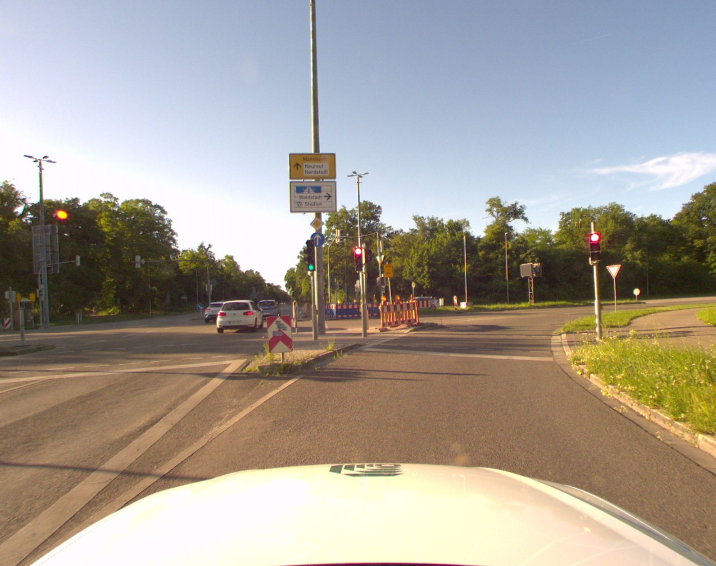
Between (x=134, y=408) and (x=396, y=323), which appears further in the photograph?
(x=396, y=323)

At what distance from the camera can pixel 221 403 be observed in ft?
20.7

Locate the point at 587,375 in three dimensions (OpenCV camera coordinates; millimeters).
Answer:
(4228, 1693, 7975)

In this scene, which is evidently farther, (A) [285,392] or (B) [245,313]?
(B) [245,313]

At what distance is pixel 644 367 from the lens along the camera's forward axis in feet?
22.5

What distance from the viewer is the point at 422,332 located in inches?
668

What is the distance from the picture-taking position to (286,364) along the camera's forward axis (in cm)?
871

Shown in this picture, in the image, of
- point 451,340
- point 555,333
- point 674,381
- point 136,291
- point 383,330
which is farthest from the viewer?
point 136,291

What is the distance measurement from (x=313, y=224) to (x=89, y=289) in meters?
61.4

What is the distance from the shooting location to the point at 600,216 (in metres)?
78.3

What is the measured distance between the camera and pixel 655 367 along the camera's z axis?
652 cm

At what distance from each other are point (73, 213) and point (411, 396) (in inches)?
2636

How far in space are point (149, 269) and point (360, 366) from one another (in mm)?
79203

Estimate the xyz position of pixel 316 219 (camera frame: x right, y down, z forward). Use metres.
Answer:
(-1.65, -2.49, 17.47)

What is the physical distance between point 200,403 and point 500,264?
217ft

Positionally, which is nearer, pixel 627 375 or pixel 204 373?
pixel 627 375

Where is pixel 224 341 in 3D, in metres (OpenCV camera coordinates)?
(-4.84, 2.10, 15.79)

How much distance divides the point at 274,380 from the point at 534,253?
71456 mm

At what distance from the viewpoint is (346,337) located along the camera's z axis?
1580 centimetres

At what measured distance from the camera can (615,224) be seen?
7375 cm

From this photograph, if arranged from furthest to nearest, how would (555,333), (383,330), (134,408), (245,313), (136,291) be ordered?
(136,291), (245,313), (383,330), (555,333), (134,408)

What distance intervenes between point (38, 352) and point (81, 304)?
185ft

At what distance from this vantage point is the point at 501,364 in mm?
9606
